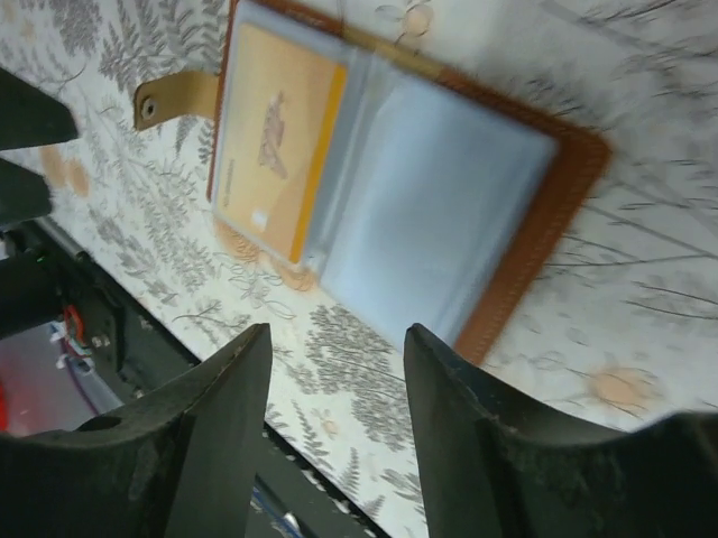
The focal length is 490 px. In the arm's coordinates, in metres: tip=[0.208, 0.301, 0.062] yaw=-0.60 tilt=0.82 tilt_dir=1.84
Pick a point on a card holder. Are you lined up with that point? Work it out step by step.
Card holder: pixel (431, 207)
Going straight down, the gripper lands at: (410, 289)
Gap right in the picture ≈ 0.007 m
Gap up in the picture ≈ 0.033 m
Picture right, in the arm's axes = (cos(yaw), sin(yaw)) = (cos(-0.60), sin(-0.60)) = (0.825, -0.565)
Picture up, in the arm's axes = (-sin(yaw), cos(yaw)) = (0.565, 0.825)
Move = gap right × picture right + gap up × picture up = 0.007 × (0.825, -0.565) + 0.033 × (0.565, 0.825) = (0.024, 0.023) m
Target = tip + move = (0.208, 0.301) + (0.024, 0.023) = (0.232, 0.324) m
Length of the move = √(0.024² + 0.023²) = 0.033 m
Lined up (within 0.02 m)? 0.033 ≥ 0.02, so no
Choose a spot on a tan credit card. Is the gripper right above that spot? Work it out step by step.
Tan credit card: pixel (286, 90)
Going straight down, the gripper lands at: (410, 289)
Gap right in the picture ≈ -0.056 m
Gap up in the picture ≈ 0.070 m
Picture right, in the arm's axes = (cos(yaw), sin(yaw)) = (cos(-0.60), sin(-0.60)) = (0.825, -0.565)
Picture up, in the arm's axes = (-sin(yaw), cos(yaw)) = (0.565, 0.825)
Move = gap right × picture right + gap up × picture up = -0.056 × (0.825, -0.565) + 0.070 × (0.565, 0.825) = (-0.007, 0.089) m
Target = tip + move = (0.208, 0.301) + (-0.007, 0.089) = (0.201, 0.390) m
Length of the move = √((-0.007)² + 0.089²) = 0.089 m
Lined up (within 0.02 m)? 0.089 ≥ 0.02, so no
